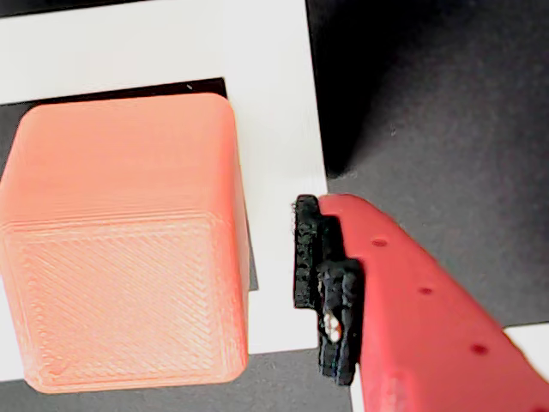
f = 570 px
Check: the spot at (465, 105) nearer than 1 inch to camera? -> No
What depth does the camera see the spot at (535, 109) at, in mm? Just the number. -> 69
